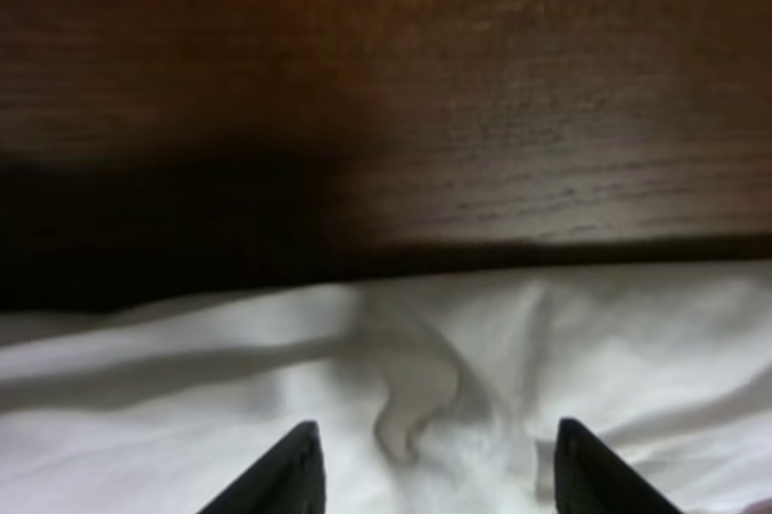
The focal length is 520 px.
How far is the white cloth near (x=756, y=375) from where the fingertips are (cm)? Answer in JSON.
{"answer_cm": 12.0}
